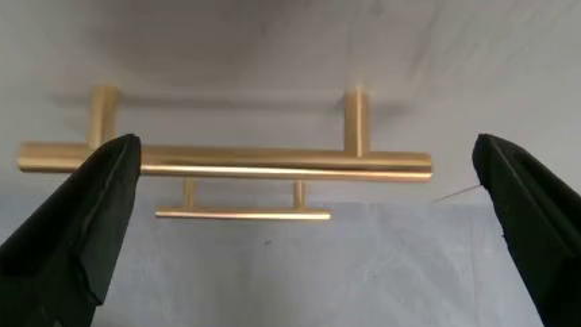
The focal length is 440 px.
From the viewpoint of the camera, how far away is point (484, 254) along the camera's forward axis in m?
0.553

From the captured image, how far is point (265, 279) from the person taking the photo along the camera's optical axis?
53.8cm

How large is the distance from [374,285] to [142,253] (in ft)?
0.941

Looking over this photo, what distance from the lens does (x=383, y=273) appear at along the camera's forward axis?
54.4 cm

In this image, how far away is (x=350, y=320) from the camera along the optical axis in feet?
1.741

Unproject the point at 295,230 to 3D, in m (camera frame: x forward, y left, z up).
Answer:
(0.552, -0.005, -0.083)

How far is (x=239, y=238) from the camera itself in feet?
1.795

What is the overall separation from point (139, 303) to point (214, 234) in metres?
0.120

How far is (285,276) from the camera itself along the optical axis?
539 millimetres

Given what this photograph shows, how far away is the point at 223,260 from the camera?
1.776 ft

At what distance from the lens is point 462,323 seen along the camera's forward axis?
534 millimetres

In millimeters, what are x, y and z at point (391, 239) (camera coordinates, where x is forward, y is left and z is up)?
(553, -124, -94)

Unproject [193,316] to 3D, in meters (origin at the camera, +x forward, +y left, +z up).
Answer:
(0.525, 0.116, -0.182)

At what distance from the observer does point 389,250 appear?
550 mm

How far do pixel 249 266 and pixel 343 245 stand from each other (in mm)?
119

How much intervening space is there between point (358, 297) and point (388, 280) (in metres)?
0.042
